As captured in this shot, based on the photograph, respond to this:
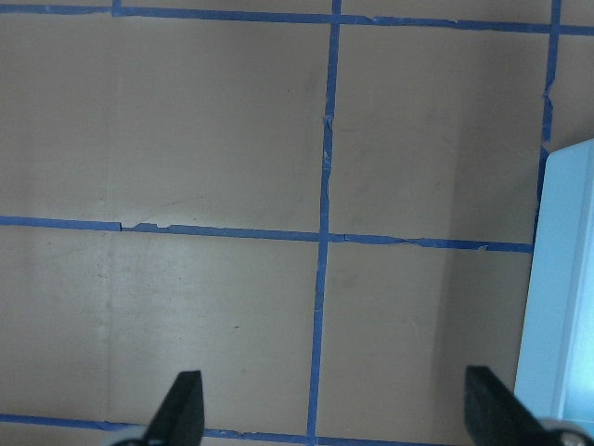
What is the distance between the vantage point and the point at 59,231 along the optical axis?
497mm

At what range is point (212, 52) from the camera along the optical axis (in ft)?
1.56

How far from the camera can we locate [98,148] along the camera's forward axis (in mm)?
488

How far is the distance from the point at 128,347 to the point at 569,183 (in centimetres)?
50.7

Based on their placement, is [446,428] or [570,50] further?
[446,428]

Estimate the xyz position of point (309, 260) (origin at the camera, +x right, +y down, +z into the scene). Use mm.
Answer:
(12, 43, 491)

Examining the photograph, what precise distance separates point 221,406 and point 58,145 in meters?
0.35

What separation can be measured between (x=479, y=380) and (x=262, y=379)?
40.7 cm

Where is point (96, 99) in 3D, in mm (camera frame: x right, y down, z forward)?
(-227, -138, 483)

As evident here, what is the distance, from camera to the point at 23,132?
0.49 metres

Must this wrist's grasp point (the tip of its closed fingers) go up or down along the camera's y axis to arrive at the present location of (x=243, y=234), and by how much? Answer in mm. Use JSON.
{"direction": "up", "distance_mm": 45}

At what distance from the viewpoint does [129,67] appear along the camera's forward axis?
18.87 inches

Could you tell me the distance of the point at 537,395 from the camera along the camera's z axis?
0.43 m

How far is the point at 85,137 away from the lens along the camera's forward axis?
0.49 meters

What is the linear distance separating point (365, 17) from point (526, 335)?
391mm

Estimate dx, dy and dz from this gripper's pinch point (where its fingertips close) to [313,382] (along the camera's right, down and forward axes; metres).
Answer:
(0.005, 0.128, 0.343)

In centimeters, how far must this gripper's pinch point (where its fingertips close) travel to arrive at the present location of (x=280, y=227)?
33.5

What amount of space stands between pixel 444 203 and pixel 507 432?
39.0cm

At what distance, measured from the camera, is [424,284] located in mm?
489

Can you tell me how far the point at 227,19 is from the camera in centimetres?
47.2

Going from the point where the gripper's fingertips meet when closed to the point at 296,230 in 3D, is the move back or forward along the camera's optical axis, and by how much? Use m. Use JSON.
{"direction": "forward", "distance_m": 0.329}

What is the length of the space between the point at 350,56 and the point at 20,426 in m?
0.58

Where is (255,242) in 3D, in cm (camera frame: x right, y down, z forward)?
(-4.9, 2.2, 49.1)
